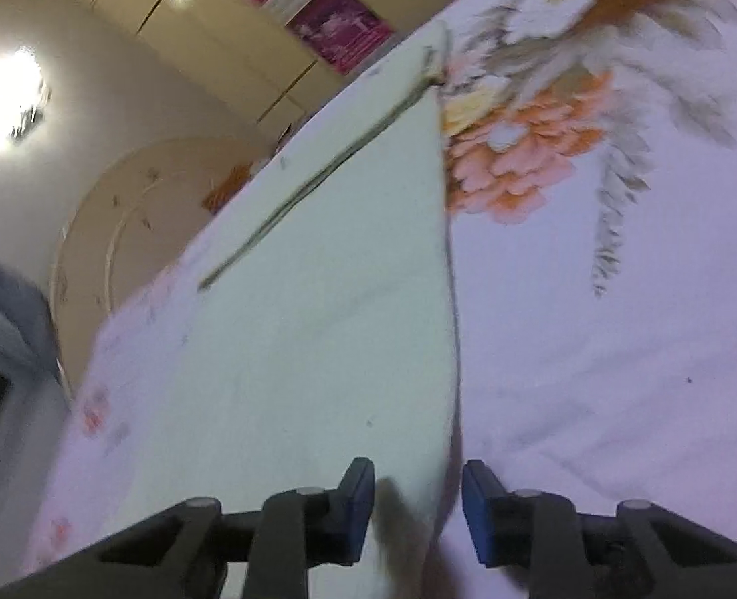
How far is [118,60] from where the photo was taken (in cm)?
221.8

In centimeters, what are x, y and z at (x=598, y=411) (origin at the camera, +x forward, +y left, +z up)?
(14.8, -7.5, -3.6)

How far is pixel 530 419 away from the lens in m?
0.168

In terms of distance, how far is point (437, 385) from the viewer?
0.654 ft

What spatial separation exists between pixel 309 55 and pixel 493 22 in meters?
2.401

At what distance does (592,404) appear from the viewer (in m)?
0.152

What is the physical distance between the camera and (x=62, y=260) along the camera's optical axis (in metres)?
1.501

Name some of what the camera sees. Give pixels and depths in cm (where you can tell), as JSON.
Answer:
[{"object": "round headboard", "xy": [125, 236], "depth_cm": 175.5}, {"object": "cloth", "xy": [312, 336]}]

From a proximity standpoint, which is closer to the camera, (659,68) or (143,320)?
(659,68)

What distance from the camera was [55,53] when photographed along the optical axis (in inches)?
74.89

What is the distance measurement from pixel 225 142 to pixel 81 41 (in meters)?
1.046

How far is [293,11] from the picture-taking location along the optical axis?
7.646ft

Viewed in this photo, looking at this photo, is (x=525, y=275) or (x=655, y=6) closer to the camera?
(x=525, y=275)

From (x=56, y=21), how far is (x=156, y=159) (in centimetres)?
114.9

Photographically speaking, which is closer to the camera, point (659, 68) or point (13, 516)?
point (659, 68)

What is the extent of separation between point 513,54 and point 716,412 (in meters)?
0.323

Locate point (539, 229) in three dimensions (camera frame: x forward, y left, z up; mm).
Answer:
(222, -79, 34)

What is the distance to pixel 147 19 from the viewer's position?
2.301 metres
